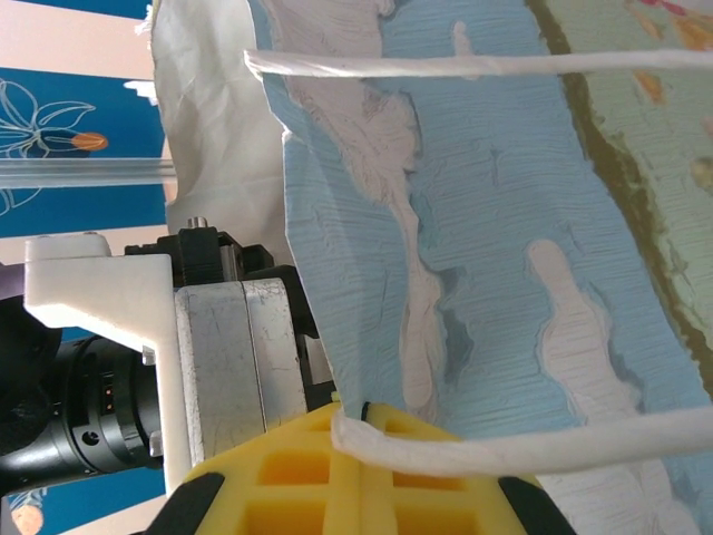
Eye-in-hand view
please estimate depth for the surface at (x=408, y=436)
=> 0.076 m
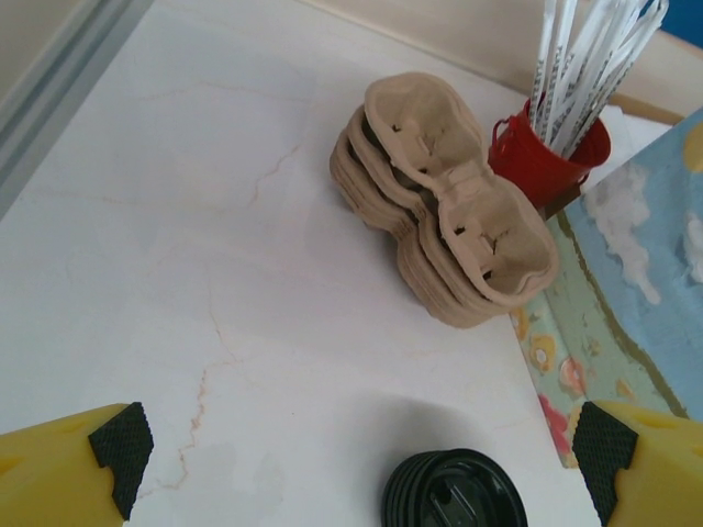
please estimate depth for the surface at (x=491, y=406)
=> 0.400 m
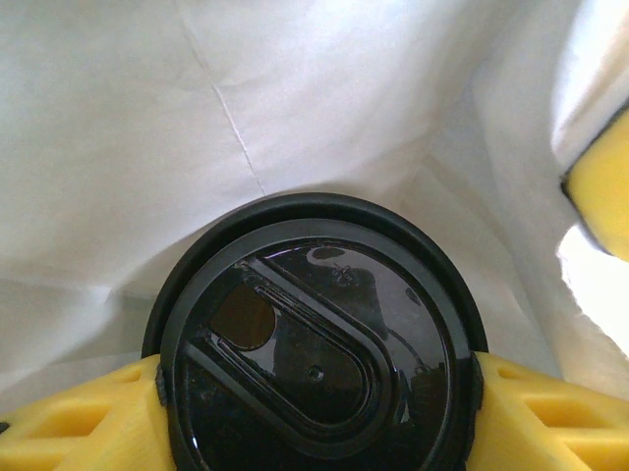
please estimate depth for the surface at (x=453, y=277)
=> 0.095 m
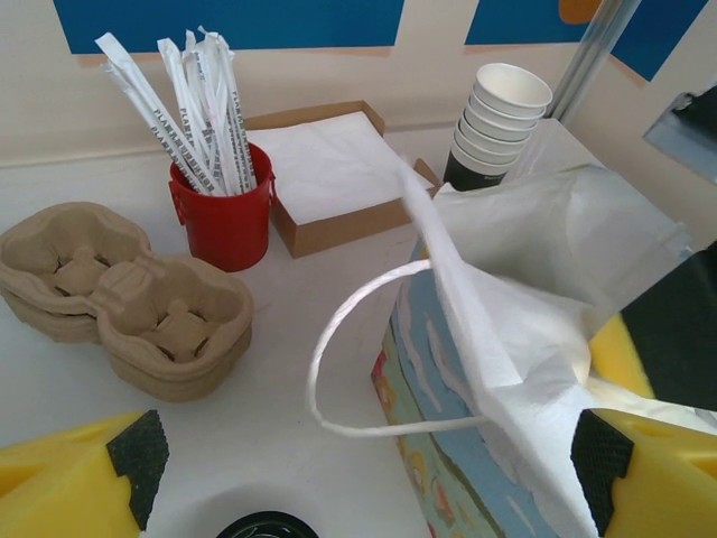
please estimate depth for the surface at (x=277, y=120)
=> 0.623 m
